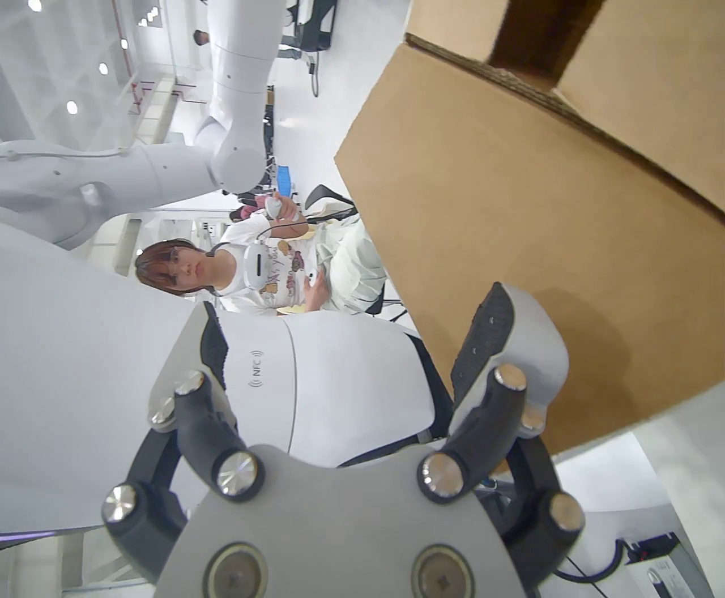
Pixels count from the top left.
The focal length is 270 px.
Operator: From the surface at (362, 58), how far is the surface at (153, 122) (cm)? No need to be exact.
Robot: They're about 568 cm apart.
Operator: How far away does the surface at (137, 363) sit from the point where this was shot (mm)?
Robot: Roughly 223 mm from the viewpoint.
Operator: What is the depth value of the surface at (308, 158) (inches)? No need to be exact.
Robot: Its depth is about 137 in.
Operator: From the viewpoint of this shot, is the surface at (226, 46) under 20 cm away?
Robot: no
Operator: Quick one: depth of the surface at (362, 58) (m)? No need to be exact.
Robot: It's about 1.92 m away.
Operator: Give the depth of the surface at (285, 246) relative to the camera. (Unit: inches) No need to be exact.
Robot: The depth is 42 in.
